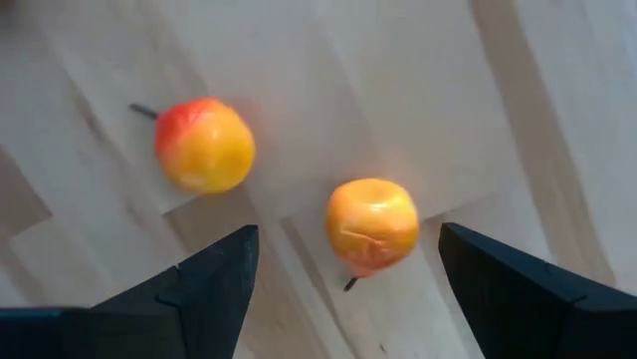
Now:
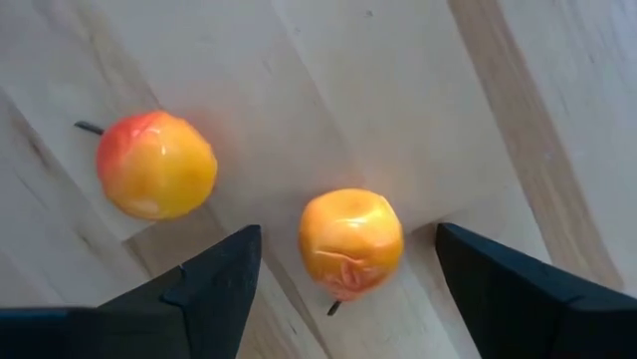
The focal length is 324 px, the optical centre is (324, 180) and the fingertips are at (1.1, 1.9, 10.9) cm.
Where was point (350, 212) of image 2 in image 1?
[373, 199]
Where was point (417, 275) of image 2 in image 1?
[427, 259]
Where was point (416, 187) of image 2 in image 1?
[432, 180]
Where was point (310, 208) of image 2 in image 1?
[337, 194]
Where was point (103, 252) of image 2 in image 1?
[145, 223]
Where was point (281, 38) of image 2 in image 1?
[321, 37]
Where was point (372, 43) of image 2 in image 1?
[402, 44]
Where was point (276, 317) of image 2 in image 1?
[296, 292]
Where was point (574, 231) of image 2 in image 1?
[573, 228]
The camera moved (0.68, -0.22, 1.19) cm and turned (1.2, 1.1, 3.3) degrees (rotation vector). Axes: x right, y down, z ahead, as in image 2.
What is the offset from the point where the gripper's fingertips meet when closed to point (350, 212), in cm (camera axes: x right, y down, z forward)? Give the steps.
Match in image 1: (373, 199)
Lens distortion: small
Without the rotation = (373, 199) rotated by (-1.2, -1.1, -3.3) degrees = (368, 203)
Shift in x = 368 - 350 = 18 px
Pixels from centre = 368 - 324 = 44 px
Depth = (focal length * move right - pixels from centre * move ahead) / shift = (324 * 0.68 - 44 * 1.19) / 18 = (220.32 - 52.36) / 18 = 167.96 / 18 = 9.3 cm
Right of the camera = (x - centre x) * depth / focal length = (350 - 324) * 9.3 / 324 = 0.7 cm
Down from the camera = (y - centre y) * depth / focal length = (212 - 180) * 9.3 / 324 = 0.9 cm
Offset = (right, down, depth) - fingertips = (0.7, 0.9, 9.3) - (1.1, 1.9, 10.9) = (-0.4, -1.0, -1.6) cm
Is that point where the fingertips would close? maybe
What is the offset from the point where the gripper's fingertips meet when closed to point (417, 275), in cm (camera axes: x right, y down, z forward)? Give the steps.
Match in image 1: (427, 259)
Lens distortion: small
Without the rotation = (427, 259) rotated by (-1.2, -1.1, -3.3) degrees = (425, 260)
Shift in y = 260 - 275 = -15 px
Pixels from centre = 260 - 180 = 80 px
Depth = (focal length * move down - pixels from centre * move ahead) / shift = (324 * (-0.22) - 80 * 1.19) / (-15) = (-71.28 - 95.2) / (-15) = -166.48 / (-15) = 11.1 cm
Right of the camera = (x - centre x) * depth / focal length = (417 - 324) * 11.1 / 324 = 3.2 cm
Down from the camera = (y - centre y) * depth / focal length = (275 - 180) * 11.1 / 324 = 3.3 cm
Offset = (right, down, depth) - fingertips = (3.2, 3.3, 11.1) - (1.1, 1.9, 10.9) = (2.1, 1.4, 0.2) cm
Is that point where the fingertips would close? maybe
